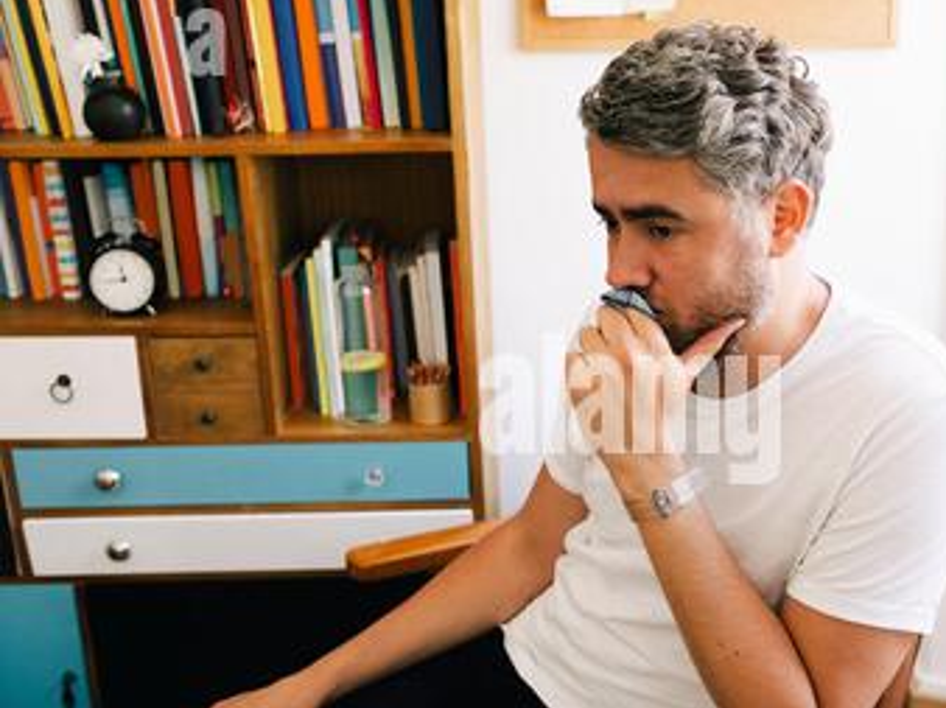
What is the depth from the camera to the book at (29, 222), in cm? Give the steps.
Opposite edges: (18, 160), (44, 300)
Physical size parallel to the image plane ≈ 22.2 cm
Apparent size = √((44 − 18)² + (300 − 160)²) = 142 px
Focal length ≈ 1290 px
Depth = focal length × physical size / apparent size = 1290 × 22.2 / 142 = 201.7 cm
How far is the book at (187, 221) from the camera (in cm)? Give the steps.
Opposite edges: (176, 159), (194, 299)
Physical size parallel to the image plane ≈ 22.2 cm
Apparent size = √((194 − 176)² + (299 − 159)²) = 141 px
Depth = focal length × physical size / apparent size = 1290 × 22.2 / 141 = 203.1 cm
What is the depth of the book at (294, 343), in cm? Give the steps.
Opposite edges: (290, 260), (297, 412)
Physical size parallel to the image plane ≈ 23.6 cm
Apparent size = √((297 − 290)² + (412 − 260)²) = 152 px
Depth = focal length × physical size / apparent size = 1290 × 23.6 / 152 = 200.3 cm
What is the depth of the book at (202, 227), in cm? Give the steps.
Opposite edges: (198, 158), (213, 297)
Physical size parallel to the image plane ≈ 22.1 cm
Apparent size = √((213 − 198)² + (297 − 158)²) = 140 px
Depth = focal length × physical size / apparent size = 1290 × 22.1 / 140 = 203.6 cm
